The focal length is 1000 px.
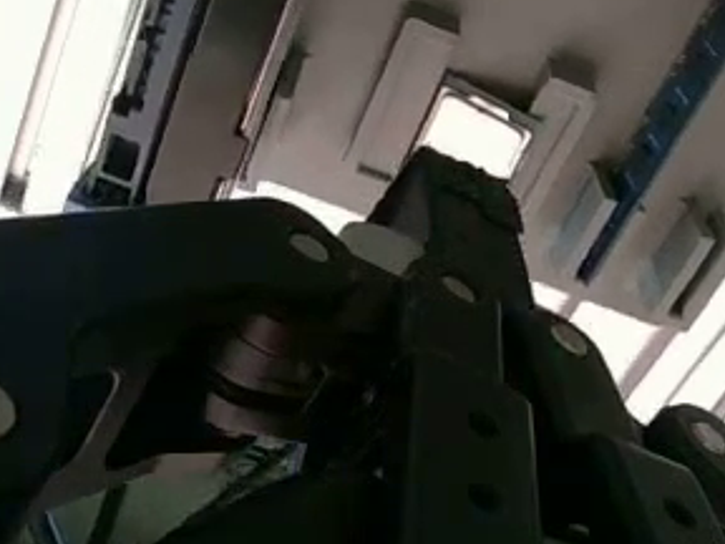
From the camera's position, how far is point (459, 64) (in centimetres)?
31.4

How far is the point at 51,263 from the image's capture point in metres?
0.091

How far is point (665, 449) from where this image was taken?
11.6 centimetres

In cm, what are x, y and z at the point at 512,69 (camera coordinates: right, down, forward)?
(4.7, -6.4, 31.4)

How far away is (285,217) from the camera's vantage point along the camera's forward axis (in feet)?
0.377

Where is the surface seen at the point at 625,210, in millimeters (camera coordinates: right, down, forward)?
(83, -19, 312)

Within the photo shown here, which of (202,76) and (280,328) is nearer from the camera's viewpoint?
(280,328)

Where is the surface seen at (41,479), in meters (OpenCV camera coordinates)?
(-0.023, 0.015, 0.072)

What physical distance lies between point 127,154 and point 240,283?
0.268 feet

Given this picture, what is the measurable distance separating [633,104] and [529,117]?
0.035 metres

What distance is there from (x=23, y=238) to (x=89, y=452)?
0.022m

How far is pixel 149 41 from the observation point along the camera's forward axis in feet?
0.540

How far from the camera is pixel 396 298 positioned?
11.8 cm

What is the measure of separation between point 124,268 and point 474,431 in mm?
36

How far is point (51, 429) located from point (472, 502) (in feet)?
0.114

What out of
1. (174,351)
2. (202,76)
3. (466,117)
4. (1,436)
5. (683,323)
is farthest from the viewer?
(683,323)

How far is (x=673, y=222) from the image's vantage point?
1.115 ft

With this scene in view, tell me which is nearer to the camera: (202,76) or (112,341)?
(112,341)

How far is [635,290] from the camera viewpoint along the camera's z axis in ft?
1.158

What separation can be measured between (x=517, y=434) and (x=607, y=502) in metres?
0.011

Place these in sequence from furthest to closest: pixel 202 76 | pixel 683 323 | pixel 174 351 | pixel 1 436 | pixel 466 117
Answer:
pixel 683 323
pixel 466 117
pixel 202 76
pixel 174 351
pixel 1 436

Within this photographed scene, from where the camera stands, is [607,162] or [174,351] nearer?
[174,351]

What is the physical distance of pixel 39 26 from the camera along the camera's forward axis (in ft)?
1.068
